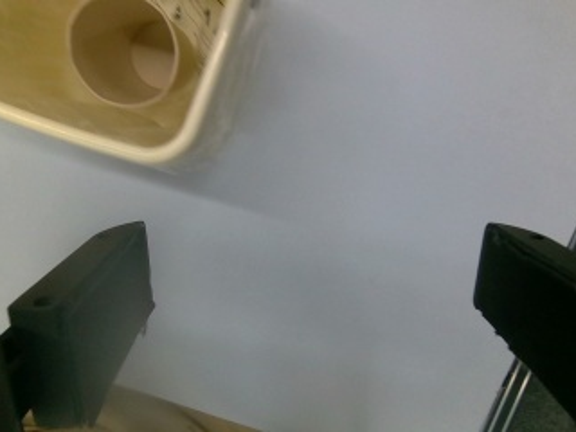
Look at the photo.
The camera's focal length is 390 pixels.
What's the depth of the spot at (53, 263) in this frame (centimetres)? Round it. Don't use digits. Answer: Thirty-seven centimetres.
From this vantage point, how far off is the brown paper roll located at (125, 49) (centimetres)? Round it. Don't use digits. Answer: Thirty-two centimetres.
What is the distance between the camera and the spot at (215, 326) (centimetres)? Round it. Don't use digits. Answer: Thirty-nine centimetres.
